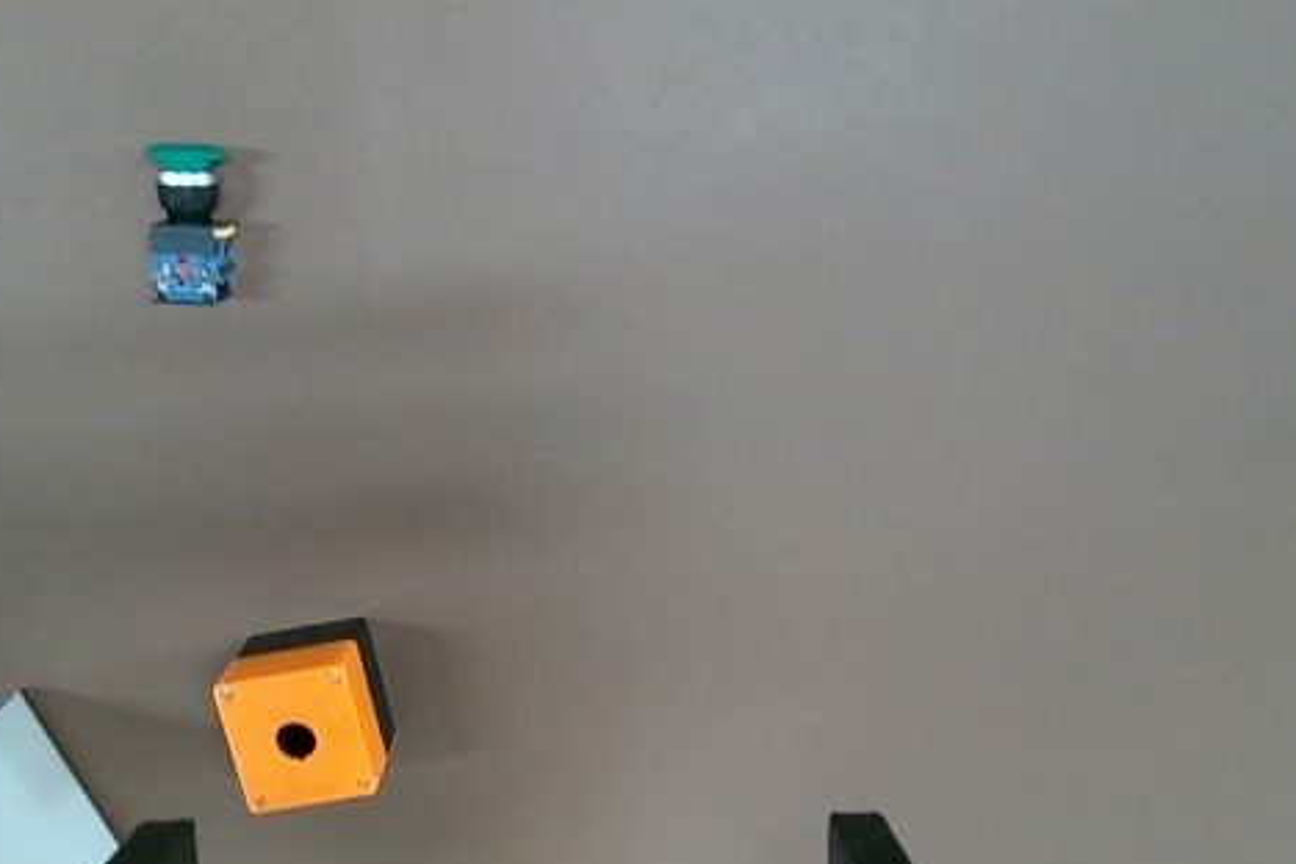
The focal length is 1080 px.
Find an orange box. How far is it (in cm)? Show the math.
Pixel: (306, 715)
Opposite edges: (289, 629), (319, 801)
Size in the image = sqrt((319 - 289)**2 + (801 - 629)**2) = 175 px
True size ~ 9.6 cm
Depth = focal length * true size / size in the image = 1080 * 9.6 / 175 = 59.2 cm
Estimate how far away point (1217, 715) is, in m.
0.64
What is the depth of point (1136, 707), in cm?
63.5
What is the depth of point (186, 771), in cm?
64.2
